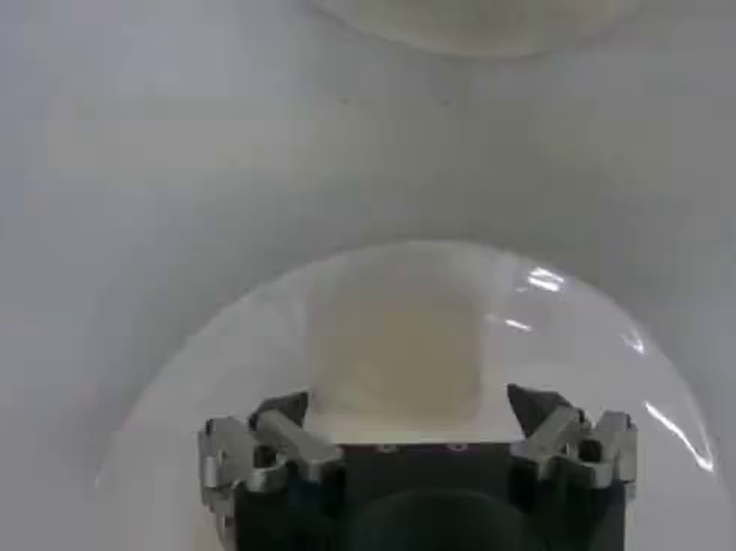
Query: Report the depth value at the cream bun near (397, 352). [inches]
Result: Roughly 9.2 in from the viewpoint.
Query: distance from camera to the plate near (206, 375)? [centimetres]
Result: It's about 22.0 cm away.
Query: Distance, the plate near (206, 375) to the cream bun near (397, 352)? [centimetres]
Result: About 8.8 cm apart.
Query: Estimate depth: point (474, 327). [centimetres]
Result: I'd say 23.3 cm.
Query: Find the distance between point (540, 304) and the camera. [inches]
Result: About 9.0 in.
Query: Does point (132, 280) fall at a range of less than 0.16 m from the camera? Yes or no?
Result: no
